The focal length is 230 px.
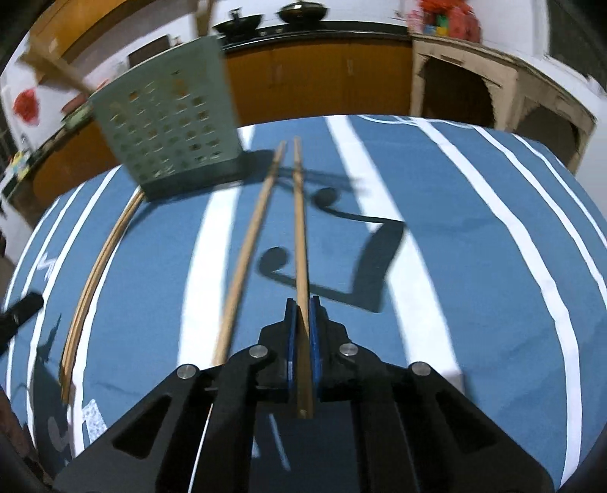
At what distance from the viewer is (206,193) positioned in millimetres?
216

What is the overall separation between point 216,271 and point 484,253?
201 millimetres

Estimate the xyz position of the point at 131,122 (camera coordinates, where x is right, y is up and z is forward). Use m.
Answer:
(-0.157, 0.113, 0.149)

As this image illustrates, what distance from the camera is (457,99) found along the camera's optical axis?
3.541ft

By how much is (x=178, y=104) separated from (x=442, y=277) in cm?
24.2

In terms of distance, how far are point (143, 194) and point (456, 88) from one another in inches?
67.37

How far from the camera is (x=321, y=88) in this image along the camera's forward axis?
1098mm

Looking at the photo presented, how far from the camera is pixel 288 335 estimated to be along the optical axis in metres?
0.085

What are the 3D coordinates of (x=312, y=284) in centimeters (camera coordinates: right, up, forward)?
(0.6, -2.4, 14.3)

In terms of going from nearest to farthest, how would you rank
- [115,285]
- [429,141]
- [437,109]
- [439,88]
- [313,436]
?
1. [313,436]
2. [115,285]
3. [429,141]
4. [439,88]
5. [437,109]

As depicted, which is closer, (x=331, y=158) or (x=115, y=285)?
(x=115, y=285)

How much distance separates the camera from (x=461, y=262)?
0.456 feet

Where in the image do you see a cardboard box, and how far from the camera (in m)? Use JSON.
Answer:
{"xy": [474, 87], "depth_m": 0.959}

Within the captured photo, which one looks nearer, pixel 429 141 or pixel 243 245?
pixel 243 245

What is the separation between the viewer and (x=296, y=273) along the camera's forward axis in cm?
14.7

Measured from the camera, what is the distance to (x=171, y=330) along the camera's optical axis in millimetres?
129

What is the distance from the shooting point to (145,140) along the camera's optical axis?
0.169 meters

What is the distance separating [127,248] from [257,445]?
8.02 inches
